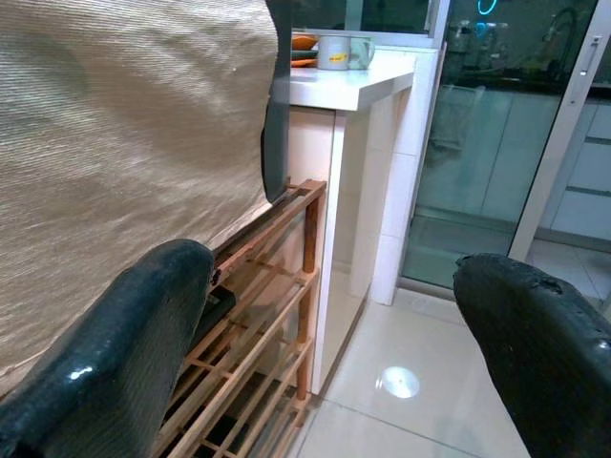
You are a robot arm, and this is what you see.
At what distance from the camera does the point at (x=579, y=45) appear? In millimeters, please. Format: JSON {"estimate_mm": 994}
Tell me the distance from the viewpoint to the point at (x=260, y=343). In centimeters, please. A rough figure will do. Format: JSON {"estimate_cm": 58}
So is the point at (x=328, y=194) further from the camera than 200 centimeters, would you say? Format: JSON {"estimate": false}
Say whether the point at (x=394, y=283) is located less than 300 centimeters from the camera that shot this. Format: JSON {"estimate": true}
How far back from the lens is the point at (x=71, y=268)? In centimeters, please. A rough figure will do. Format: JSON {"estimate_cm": 25}
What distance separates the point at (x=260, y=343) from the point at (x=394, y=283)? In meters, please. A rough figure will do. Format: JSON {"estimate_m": 0.76}
